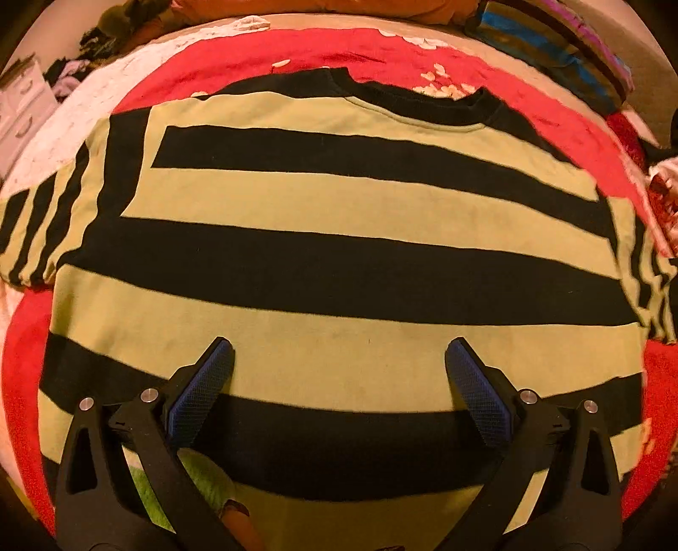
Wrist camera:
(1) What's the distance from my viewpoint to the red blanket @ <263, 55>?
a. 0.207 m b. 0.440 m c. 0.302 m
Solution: a
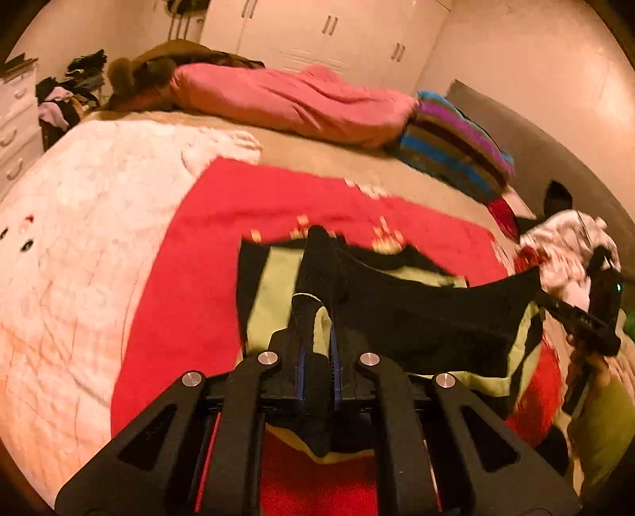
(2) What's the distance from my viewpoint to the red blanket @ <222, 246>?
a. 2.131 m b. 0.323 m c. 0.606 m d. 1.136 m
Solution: b
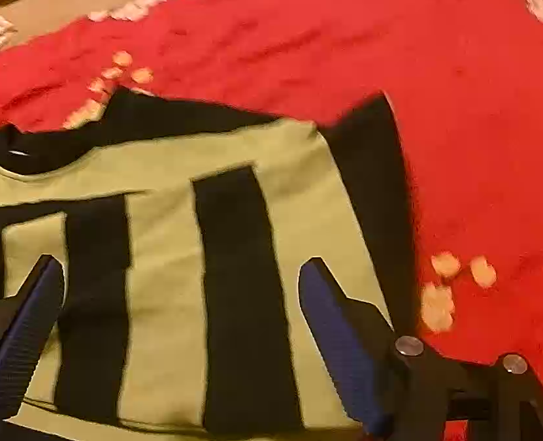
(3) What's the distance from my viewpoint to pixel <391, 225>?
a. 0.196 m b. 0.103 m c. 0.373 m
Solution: a
